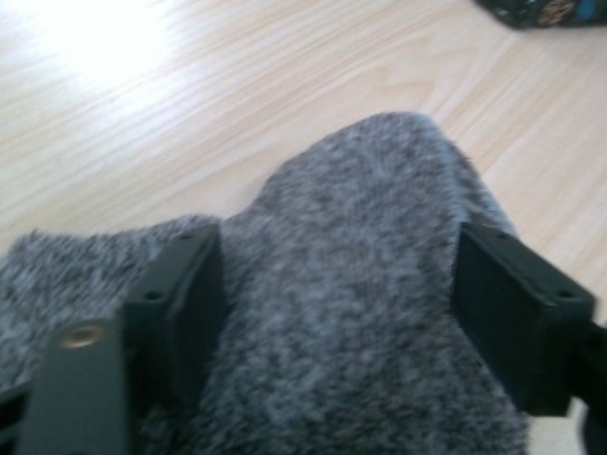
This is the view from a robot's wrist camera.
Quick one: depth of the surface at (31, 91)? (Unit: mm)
170mm.
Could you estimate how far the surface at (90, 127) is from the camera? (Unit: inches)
6.4in.
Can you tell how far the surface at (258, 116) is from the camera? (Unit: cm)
17.6cm.
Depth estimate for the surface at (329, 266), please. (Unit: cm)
9.5cm.
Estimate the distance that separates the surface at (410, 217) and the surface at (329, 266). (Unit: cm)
2.6cm.
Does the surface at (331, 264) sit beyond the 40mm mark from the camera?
Yes.
